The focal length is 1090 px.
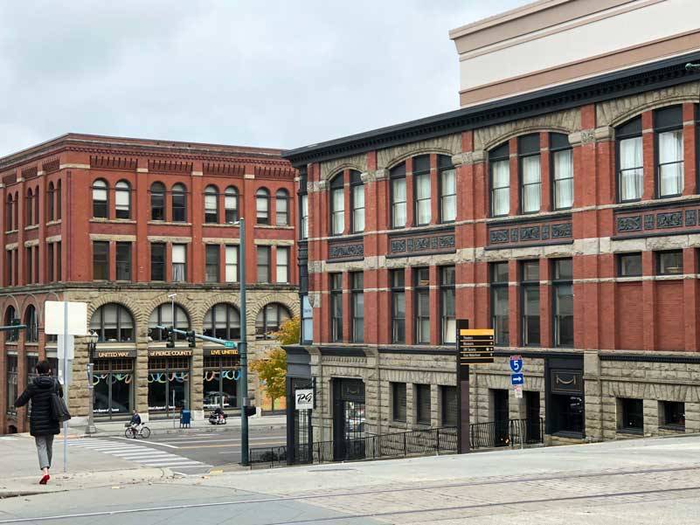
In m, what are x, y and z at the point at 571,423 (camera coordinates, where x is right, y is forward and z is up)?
(6.97, 34.25, -5.05)

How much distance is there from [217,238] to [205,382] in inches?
380

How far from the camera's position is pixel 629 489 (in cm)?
1532

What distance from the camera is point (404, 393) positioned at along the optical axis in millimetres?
40969

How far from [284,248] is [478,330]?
45335 millimetres

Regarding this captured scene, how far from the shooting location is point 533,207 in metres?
35.7

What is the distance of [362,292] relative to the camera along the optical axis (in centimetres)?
4344

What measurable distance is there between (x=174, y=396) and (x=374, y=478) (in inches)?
2165

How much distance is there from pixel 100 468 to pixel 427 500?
24459mm

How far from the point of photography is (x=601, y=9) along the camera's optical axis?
4069cm

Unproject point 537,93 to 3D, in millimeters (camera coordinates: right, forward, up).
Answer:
(5928, 34594, 5346)

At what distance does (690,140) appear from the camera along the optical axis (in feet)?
100

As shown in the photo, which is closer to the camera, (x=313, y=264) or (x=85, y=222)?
(x=313, y=264)

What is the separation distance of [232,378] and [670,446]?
171 ft

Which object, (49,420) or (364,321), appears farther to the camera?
(364,321)

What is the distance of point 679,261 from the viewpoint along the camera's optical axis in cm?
3114

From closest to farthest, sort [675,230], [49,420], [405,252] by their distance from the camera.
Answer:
[49,420]
[675,230]
[405,252]

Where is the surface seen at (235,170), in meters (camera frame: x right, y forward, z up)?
(-7.72, 73.56, 6.18)

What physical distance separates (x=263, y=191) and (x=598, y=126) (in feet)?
144

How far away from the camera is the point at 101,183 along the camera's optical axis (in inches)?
2726

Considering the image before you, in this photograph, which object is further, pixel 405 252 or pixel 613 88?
pixel 405 252

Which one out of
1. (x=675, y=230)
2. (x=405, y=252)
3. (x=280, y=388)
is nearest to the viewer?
(x=675, y=230)

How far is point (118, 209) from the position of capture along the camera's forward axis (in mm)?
69750
